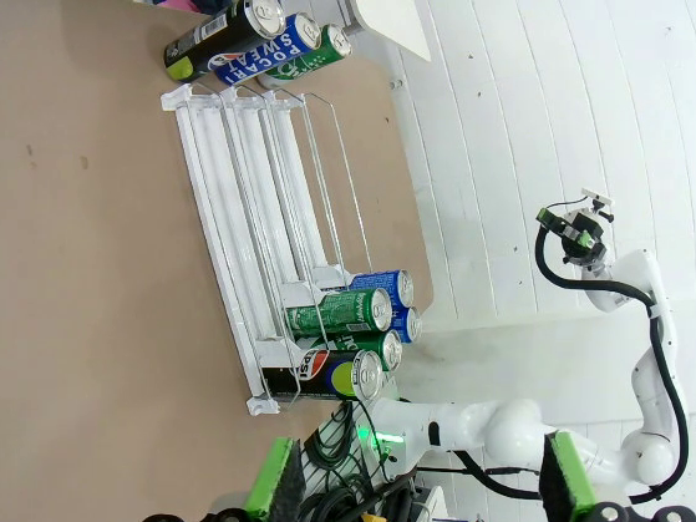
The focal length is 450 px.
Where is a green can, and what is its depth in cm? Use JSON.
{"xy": [349, 310], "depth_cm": 51.8}
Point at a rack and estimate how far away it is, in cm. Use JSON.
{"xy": [272, 267], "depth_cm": 56.1}
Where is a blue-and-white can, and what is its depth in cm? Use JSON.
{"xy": [299, 37], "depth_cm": 44.4}
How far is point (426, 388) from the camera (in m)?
2.194
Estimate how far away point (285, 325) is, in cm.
57.0
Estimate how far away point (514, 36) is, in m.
1.557
